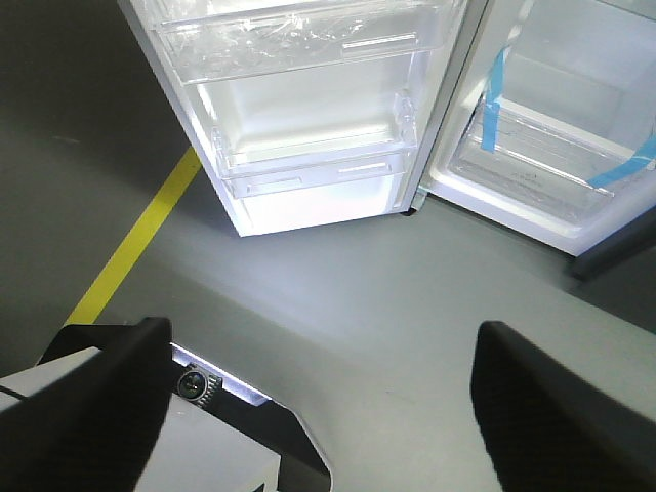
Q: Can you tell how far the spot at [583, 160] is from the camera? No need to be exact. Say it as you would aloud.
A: ninety centimetres
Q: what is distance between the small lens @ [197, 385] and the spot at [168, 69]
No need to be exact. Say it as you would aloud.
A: fifty-six centimetres
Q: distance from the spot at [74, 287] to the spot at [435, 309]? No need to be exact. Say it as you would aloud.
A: seventy-nine centimetres
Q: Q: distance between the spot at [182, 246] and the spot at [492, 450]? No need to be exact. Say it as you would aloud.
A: one hundred twelve centimetres
